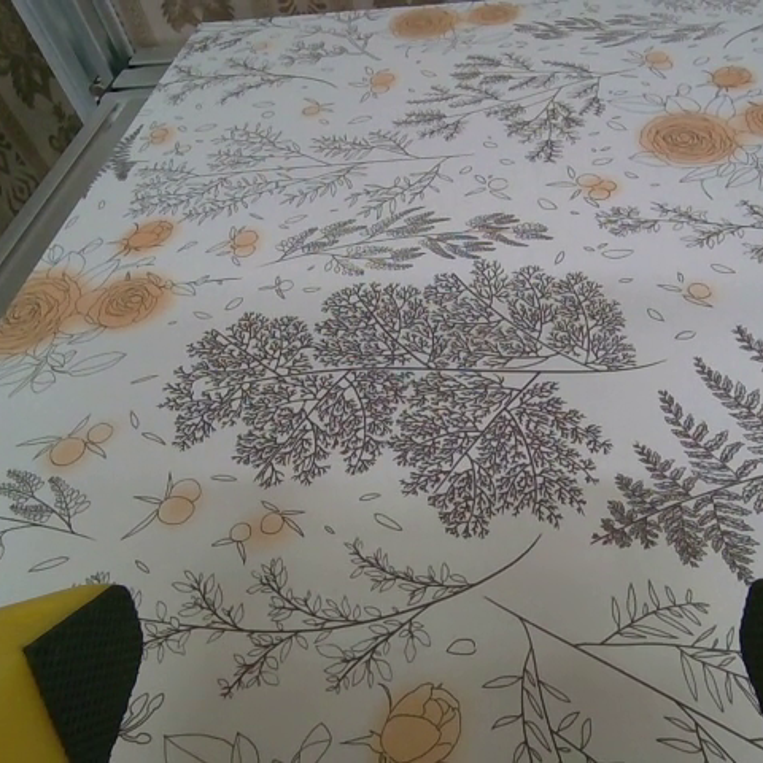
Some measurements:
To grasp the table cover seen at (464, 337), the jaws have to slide right.
